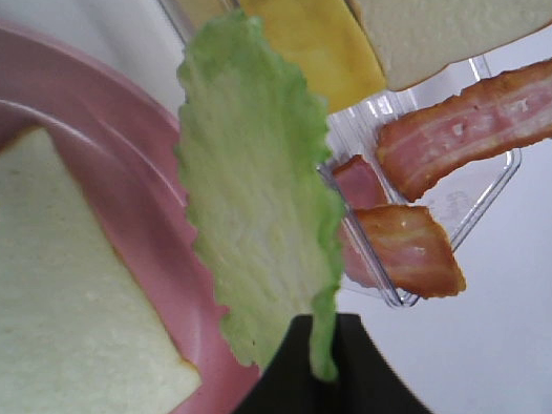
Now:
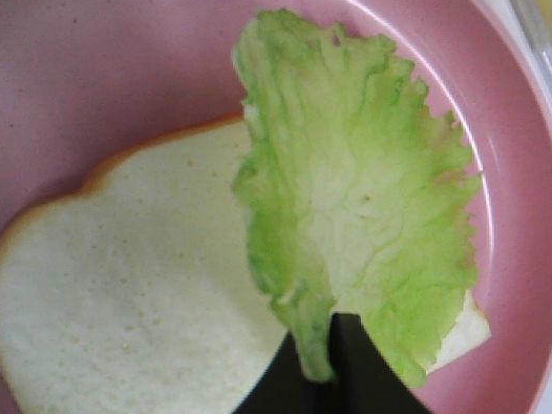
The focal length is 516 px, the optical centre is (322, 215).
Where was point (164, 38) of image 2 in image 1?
out of view
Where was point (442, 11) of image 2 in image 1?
[117, 108]
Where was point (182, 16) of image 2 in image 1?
out of view
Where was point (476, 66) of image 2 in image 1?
[163, 155]
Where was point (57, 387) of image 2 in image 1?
out of view
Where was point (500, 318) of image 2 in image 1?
[215, 380]
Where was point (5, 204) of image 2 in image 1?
out of view
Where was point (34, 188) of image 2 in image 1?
out of view
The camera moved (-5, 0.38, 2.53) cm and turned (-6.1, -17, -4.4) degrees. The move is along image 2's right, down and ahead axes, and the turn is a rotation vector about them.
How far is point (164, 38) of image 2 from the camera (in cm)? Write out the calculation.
In image 1: out of view, so can't triangulate
Depth by eye ~ 14.8 cm
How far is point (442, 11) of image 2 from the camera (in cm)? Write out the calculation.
In image 1: (117, 108)
Lens distortion: small
With the camera's turn undone = (117, 108) rotated by (6.1, 17, 4.4) degrees = (287, 49)
Parallax in x = 287 - 442 = -155 px
Pixels from centre = 287 - 322 = -35 px
Depth = (focal length * move right - pixels from centre * move ahead) / parallax = (516 * (-5) - (-35) * 2.53) / (-155) = (-2580 - (-88.55)) / (-155) = -2491.45 / (-155) = 16.1 cm
